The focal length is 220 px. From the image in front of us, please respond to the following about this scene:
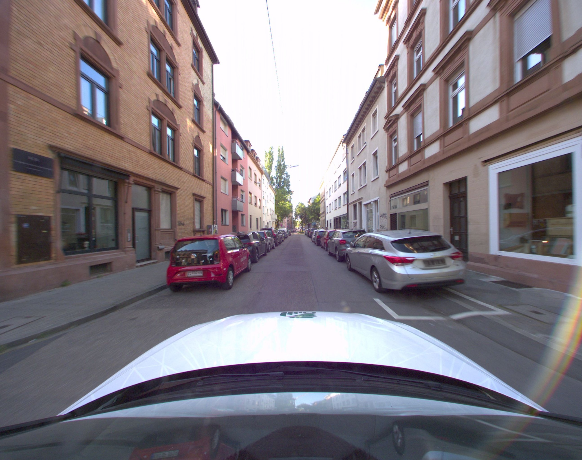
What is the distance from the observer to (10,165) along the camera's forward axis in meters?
4.78

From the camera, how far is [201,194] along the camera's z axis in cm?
1454

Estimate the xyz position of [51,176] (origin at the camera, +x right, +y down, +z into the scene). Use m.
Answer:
(-6.24, -1.31, 5.58)

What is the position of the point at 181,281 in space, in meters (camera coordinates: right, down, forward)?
(-2.86, 1.31, 5.51)

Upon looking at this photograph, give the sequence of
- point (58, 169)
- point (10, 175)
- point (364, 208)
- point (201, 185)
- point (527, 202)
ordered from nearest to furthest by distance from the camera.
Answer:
1. point (10, 175)
2. point (58, 169)
3. point (527, 202)
4. point (201, 185)
5. point (364, 208)

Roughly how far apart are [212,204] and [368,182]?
40.2 ft

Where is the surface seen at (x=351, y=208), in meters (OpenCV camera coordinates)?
(5.92, -2.09, 22.92)

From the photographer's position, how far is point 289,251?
14867 mm

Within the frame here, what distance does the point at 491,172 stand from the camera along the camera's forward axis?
6.29 meters

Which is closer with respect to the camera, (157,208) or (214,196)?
(157,208)

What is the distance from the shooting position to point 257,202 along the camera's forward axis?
33.9 m

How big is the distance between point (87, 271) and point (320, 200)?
163ft

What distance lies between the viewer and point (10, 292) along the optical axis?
4.67m

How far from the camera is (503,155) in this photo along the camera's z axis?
596 cm

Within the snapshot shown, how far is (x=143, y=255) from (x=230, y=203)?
1146 cm

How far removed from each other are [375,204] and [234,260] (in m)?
12.8

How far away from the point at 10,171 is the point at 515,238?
1275 centimetres

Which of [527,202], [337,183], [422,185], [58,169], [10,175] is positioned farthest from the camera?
[337,183]

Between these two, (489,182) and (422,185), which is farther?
(422,185)

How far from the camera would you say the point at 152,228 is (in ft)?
31.7

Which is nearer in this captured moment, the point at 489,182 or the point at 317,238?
the point at 489,182

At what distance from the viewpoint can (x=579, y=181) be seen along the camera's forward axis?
4335 mm

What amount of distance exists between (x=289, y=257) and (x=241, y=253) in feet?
14.8
